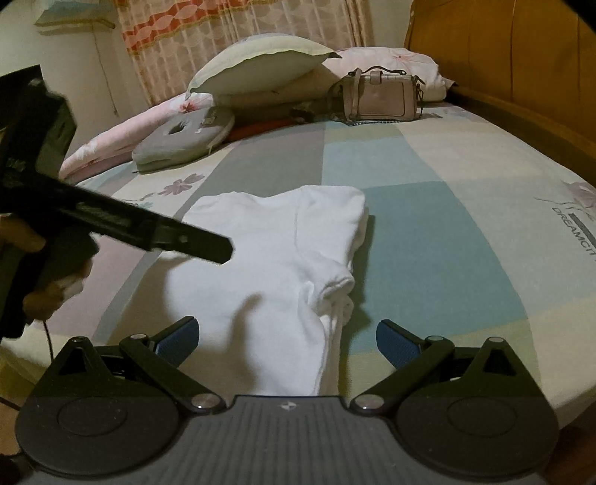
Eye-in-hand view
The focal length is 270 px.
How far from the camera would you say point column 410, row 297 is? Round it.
20 centimeters
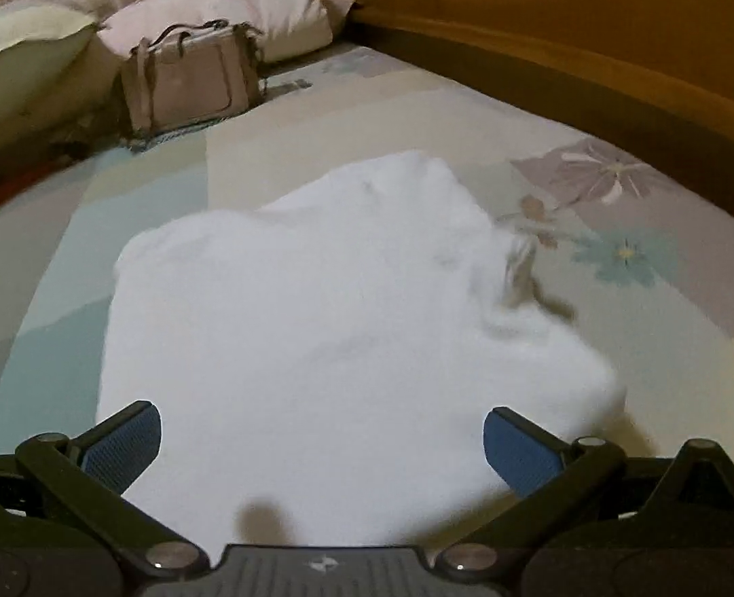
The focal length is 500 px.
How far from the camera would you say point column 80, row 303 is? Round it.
34 centimeters
